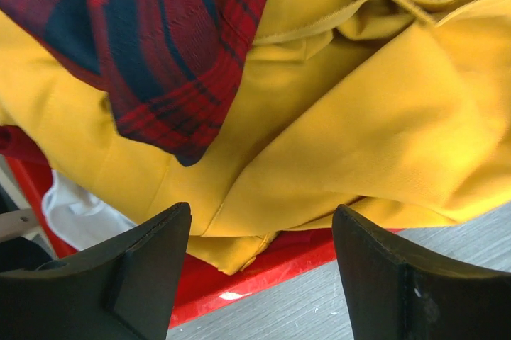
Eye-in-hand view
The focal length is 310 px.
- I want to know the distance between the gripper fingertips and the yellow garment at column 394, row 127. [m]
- 0.082 m
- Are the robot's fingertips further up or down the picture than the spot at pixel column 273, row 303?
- up
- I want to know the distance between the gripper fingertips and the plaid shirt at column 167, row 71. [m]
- 0.074 m
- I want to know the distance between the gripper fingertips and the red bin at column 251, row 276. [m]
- 0.098 m
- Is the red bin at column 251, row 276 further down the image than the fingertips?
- yes
